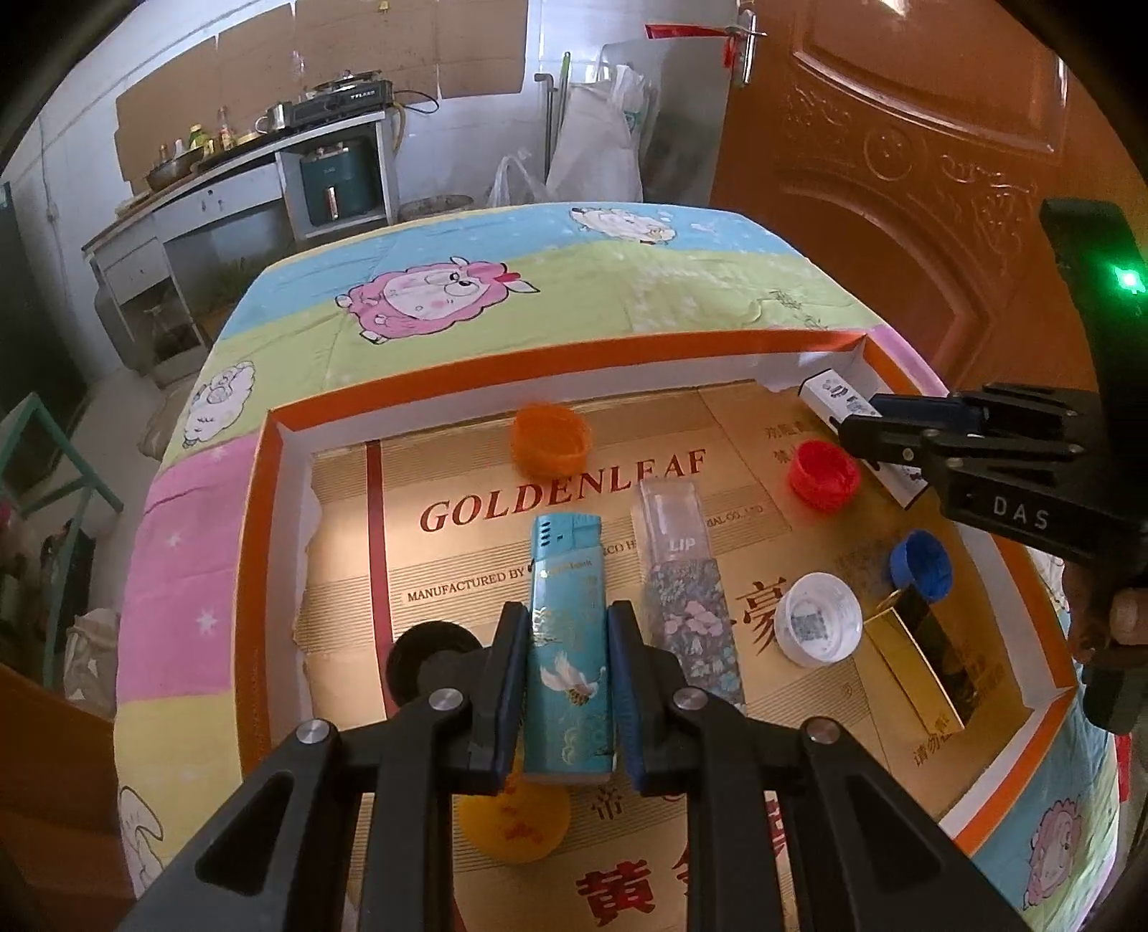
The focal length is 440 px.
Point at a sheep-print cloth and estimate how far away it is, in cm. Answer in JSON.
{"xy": [460, 286], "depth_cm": 26.1}
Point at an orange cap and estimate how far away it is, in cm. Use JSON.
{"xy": [547, 435], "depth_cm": 16.8}
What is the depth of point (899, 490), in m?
0.154
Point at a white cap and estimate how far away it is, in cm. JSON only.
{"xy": [819, 622], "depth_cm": 12.3}
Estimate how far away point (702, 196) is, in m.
1.082
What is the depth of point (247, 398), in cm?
19.5
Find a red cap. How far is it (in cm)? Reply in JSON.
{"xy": [823, 474], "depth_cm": 16.2}
